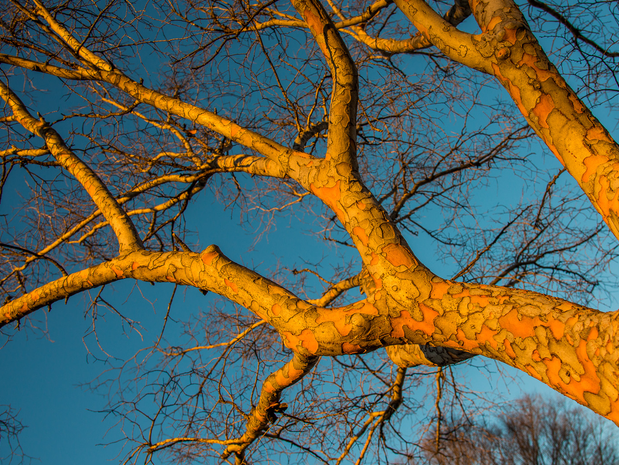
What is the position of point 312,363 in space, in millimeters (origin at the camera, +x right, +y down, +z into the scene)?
(20, 591, 1885)

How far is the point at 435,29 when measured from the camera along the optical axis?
6.35ft

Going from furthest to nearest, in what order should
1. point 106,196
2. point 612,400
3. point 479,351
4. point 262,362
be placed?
point 262,362 → point 106,196 → point 479,351 → point 612,400

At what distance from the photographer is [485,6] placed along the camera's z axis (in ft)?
5.95

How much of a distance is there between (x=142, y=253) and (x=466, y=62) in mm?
1820

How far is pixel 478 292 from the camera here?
1.36 meters

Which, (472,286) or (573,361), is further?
(472,286)

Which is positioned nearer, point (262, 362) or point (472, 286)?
point (472, 286)

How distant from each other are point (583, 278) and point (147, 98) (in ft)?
11.2

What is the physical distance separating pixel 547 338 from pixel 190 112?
2226 millimetres

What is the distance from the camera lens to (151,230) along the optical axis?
146 inches

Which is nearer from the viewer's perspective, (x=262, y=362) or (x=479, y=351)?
(x=479, y=351)

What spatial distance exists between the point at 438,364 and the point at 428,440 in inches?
99.5

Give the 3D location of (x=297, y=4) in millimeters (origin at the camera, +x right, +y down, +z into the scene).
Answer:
(-49, -1147, 2164)

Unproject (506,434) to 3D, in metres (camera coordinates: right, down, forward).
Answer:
(4.36, 4.45, 8.73)

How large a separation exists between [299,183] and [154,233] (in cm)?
201

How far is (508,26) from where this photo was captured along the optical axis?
1.60m

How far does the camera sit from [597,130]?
136 centimetres

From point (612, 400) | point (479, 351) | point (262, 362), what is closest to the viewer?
point (612, 400)

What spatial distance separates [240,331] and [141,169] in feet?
5.09

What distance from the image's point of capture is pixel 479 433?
5.15 metres

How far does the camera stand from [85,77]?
2601mm

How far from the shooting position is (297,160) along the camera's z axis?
2154 millimetres
